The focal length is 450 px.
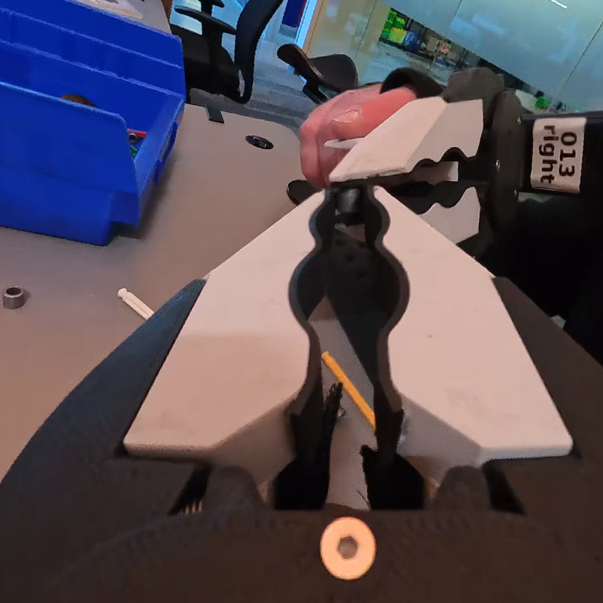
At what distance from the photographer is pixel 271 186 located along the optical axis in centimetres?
46.0

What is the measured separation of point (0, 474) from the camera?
0.208m

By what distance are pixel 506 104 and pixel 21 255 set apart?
295 millimetres

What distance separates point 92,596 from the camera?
5.3 cm

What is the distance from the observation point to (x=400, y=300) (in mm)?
90

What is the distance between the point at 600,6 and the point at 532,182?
7.323 feet

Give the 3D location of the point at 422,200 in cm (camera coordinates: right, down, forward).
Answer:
(4.8, -4.1, 16.5)

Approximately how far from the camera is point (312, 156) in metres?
0.224

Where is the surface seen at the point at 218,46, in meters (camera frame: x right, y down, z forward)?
(-0.352, -1.120, 1.839)

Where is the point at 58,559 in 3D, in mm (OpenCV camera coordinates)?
(-27, 29, 60)

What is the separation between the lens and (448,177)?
0.212 m

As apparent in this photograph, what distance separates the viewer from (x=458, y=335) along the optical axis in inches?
3.15

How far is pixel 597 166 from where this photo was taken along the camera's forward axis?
0.202 metres

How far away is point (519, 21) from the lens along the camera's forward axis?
2.002 m
